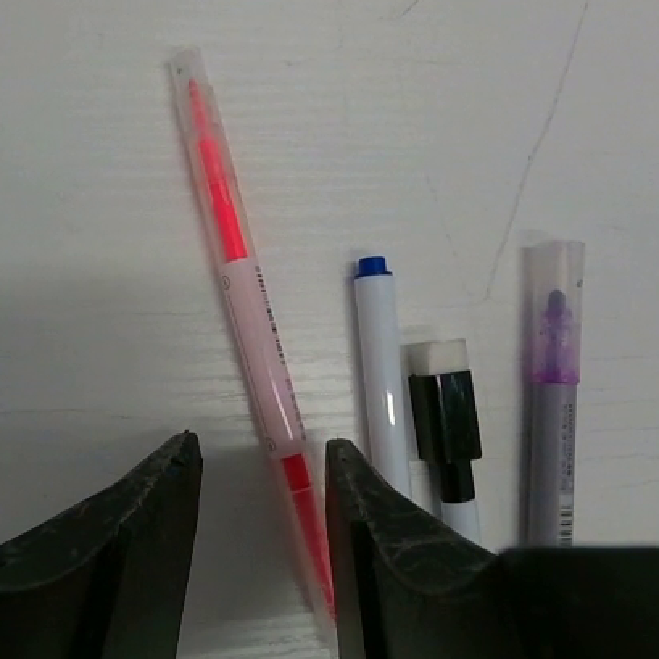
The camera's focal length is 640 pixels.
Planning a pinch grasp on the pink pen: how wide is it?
1.1 cm
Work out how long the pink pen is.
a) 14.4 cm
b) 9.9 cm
a) 14.4 cm
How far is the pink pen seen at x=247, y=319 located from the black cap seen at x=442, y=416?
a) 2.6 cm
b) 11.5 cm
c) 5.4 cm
c) 5.4 cm
